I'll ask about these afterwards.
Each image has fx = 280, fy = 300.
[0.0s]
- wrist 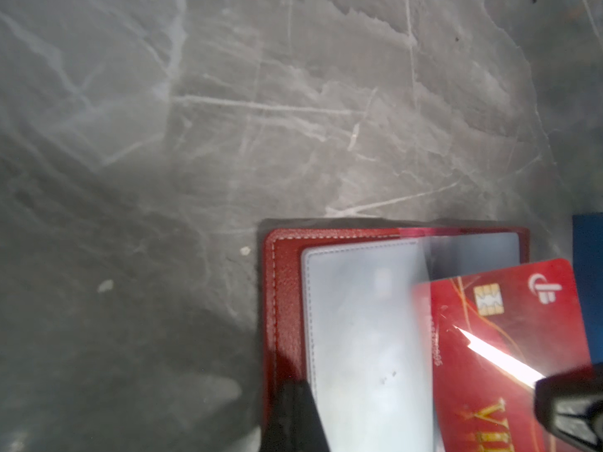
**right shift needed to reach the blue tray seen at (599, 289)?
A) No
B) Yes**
B

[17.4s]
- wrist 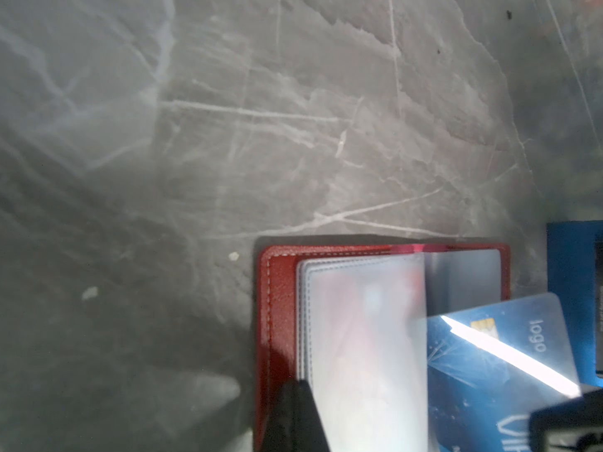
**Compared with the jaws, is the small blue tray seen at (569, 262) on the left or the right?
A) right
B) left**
A

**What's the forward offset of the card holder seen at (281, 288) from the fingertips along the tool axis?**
0.016 meters.

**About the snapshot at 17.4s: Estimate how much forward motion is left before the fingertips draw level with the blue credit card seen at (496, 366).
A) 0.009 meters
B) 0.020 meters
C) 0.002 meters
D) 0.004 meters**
B

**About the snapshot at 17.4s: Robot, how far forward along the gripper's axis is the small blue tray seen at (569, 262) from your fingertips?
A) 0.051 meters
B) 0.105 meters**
B

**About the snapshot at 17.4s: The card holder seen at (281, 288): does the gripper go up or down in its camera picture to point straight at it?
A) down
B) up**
B

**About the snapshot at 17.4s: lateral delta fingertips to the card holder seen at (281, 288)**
Left by 0.005 meters.

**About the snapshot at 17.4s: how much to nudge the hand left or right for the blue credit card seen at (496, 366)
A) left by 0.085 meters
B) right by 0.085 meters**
B

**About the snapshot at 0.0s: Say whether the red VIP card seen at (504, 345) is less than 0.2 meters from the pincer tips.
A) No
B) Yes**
B

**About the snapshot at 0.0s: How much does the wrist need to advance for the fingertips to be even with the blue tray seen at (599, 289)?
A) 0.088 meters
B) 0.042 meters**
A

